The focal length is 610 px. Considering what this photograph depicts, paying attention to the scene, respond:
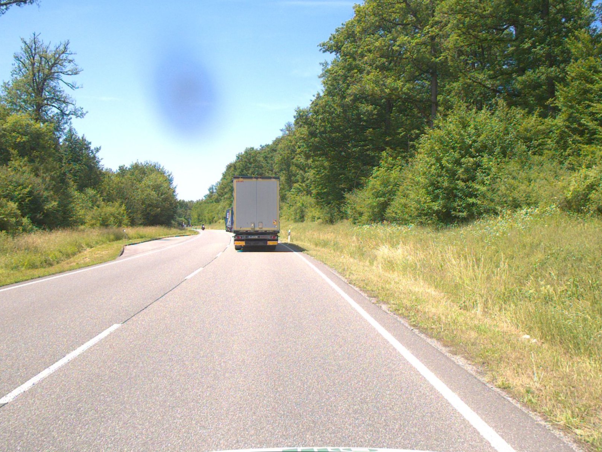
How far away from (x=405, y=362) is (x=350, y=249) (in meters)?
22.7

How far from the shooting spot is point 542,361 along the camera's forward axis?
23.0 feet

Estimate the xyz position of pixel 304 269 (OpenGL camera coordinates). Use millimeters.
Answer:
(121, -1369, -20213)

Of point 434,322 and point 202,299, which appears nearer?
point 434,322

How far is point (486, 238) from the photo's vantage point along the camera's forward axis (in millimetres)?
20732

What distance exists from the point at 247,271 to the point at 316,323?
10039 millimetres

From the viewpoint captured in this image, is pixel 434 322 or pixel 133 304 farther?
pixel 133 304

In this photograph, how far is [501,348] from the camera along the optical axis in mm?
7567

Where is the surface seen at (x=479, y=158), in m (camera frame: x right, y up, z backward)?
(7.92, 2.87, -26.98)

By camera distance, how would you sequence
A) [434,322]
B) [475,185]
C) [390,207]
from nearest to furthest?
[434,322] → [475,185] → [390,207]

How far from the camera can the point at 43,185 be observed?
158 feet

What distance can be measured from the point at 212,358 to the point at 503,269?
1055 cm

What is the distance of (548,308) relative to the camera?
30.1 feet

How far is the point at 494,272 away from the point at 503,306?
3.24 m

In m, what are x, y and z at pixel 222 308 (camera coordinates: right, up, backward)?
(-1.43, -1.41, -10.99)

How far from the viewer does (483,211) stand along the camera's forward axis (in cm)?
2655

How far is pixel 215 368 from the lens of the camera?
21.3 ft

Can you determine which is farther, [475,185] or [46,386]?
[475,185]

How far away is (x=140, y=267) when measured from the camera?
70.2 feet

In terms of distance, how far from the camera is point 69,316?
394 inches

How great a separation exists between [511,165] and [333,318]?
17667mm

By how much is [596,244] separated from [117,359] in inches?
451

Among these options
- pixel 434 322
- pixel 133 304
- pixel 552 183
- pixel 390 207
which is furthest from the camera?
pixel 390 207
